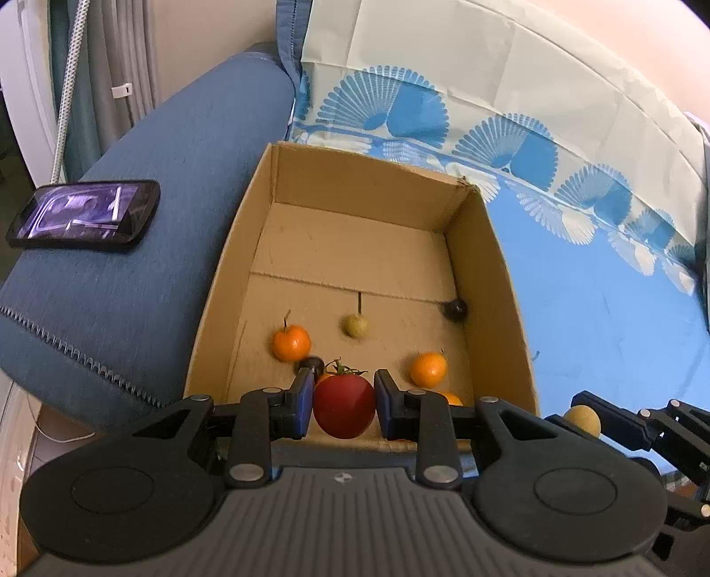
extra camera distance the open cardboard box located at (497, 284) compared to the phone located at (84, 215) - 12.7 centimeters.
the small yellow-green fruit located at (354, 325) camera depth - 35.2 centimeters.
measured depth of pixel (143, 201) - 22.8 centimeters.
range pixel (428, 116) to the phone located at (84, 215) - 61.6 centimeters.
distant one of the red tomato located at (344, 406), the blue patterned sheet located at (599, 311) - The blue patterned sheet.
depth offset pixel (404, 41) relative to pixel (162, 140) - 17.9 centimeters.
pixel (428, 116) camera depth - 58.3 centimeters.
